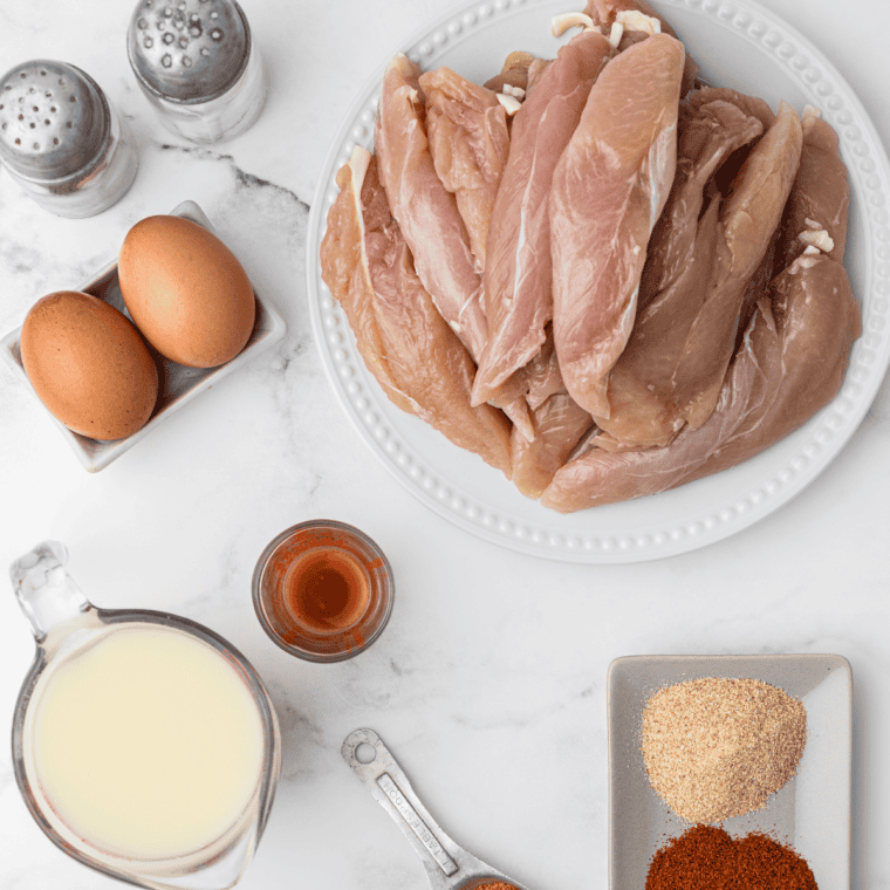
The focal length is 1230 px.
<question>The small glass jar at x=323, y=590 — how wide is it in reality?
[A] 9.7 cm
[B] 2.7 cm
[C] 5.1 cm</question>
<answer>C</answer>
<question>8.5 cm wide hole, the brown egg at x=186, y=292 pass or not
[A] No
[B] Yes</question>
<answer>B</answer>
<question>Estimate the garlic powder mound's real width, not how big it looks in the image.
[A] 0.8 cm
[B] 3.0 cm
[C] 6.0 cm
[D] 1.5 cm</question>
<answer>C</answer>
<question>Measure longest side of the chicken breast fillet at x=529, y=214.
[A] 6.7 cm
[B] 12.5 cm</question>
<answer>B</answer>
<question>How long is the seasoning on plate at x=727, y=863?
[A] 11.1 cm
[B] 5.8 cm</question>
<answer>B</answer>
